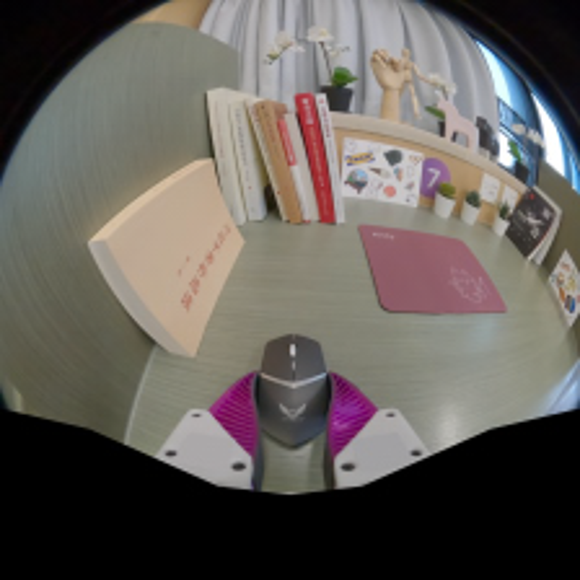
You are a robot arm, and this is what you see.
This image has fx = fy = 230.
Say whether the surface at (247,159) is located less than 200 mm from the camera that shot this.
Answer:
No
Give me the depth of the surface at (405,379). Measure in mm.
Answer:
Its depth is about 195 mm.
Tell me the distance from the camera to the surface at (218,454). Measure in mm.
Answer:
Close to 66 mm.
